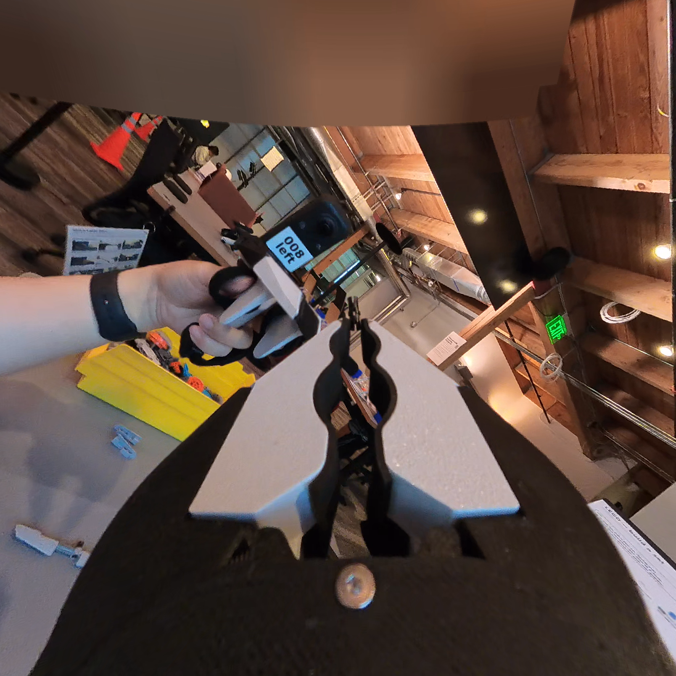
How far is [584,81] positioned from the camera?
2.395 metres

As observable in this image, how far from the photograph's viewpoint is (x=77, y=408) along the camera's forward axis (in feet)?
1.587

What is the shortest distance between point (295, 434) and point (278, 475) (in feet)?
0.038

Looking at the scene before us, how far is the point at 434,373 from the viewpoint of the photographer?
3.90 inches

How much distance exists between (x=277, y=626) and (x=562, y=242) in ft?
14.540

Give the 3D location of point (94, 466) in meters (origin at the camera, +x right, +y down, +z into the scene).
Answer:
(-0.299, 0.162, 0.439)

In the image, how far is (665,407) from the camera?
4.031 m

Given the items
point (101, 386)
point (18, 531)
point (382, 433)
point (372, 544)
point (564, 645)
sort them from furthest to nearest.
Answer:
point (372, 544)
point (101, 386)
point (18, 531)
point (382, 433)
point (564, 645)

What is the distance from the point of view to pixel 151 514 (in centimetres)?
6.5

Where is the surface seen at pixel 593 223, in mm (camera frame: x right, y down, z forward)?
(2507, -1102, 3159)

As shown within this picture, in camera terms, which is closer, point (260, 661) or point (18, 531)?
point (260, 661)

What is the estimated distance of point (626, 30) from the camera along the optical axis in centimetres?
199.5

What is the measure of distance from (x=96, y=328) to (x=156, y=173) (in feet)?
6.614

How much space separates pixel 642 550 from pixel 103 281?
790 millimetres

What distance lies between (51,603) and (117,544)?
0.380m

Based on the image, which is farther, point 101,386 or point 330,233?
point 101,386

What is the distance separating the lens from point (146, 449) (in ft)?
1.733

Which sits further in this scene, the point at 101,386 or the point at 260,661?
the point at 101,386

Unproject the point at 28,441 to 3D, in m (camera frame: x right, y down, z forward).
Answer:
(-0.340, 0.117, 0.399)

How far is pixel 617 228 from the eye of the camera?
2.950m

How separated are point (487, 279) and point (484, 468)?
3.808 m

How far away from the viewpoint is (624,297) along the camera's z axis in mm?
3006

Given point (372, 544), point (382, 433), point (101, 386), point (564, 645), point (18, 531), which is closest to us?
point (564, 645)
